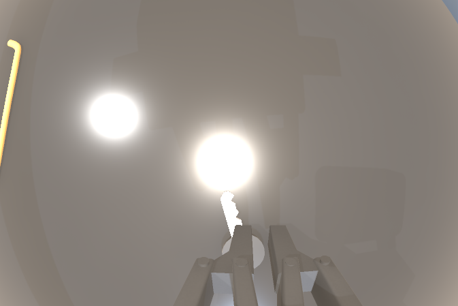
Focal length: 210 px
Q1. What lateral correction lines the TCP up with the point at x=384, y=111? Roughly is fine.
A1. 0.09 m to the right

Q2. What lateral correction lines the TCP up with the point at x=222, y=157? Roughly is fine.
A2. 0.02 m to the left

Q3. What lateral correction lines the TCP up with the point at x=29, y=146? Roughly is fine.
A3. 0.16 m to the left

